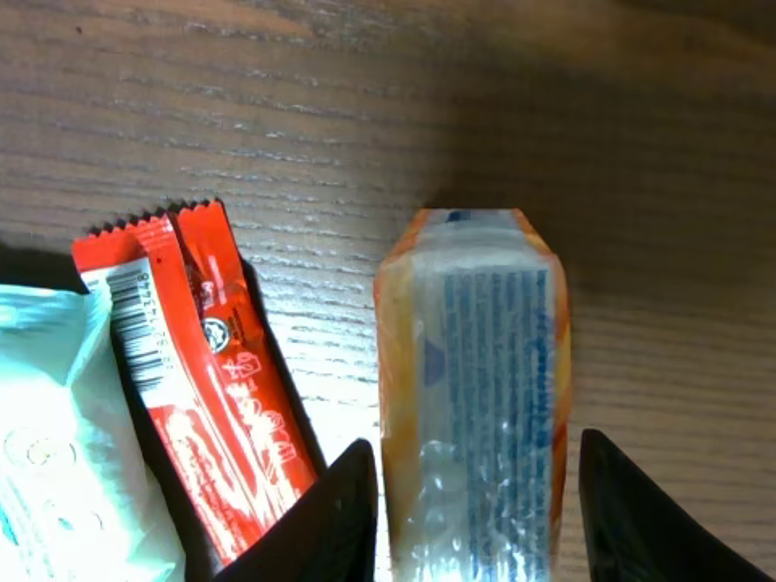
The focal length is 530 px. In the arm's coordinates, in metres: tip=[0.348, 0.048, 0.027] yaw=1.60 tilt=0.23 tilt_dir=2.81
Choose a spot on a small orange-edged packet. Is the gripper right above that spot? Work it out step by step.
Small orange-edged packet: at (199, 362)
Where the gripper would land: (464, 481)
Error right in the image ≈ -0.058 m
Error up in the image ≈ 0.013 m
Image right, in the arm's axes = (cos(yaw), sin(yaw)) = (cos(1.60), sin(1.60)) = (-0.029, 1.000)
Image up, in the arm's axes = (-sin(yaw), cos(yaw)) = (-1.000, -0.029)
Move = error right × image right + error up × image up = -0.058 × (-0.029, 1.000) + 0.013 × (-1.000, -0.029) = (-0.011, -0.058) m
New position = tip + move = (0.348, 0.048) + (-0.011, -0.058) = (0.337, -0.010) m
Length of the move = √((-0.011)² + (-0.058)²) = 0.059 m
Lined up (within 0.02 m)? 0.059 ≥ 0.02, so no
